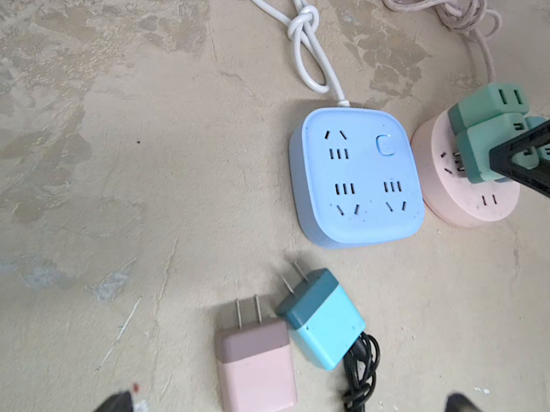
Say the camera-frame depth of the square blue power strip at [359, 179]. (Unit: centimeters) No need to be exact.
I'd estimate 27 cm.
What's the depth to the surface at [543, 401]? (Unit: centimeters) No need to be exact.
32 cm or so.
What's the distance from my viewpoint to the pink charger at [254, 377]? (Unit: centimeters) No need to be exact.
Somewhere near 22 cm.
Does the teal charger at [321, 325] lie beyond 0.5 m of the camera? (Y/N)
N
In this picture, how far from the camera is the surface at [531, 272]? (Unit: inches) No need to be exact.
Looks like 14 in.
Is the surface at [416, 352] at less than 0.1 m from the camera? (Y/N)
N
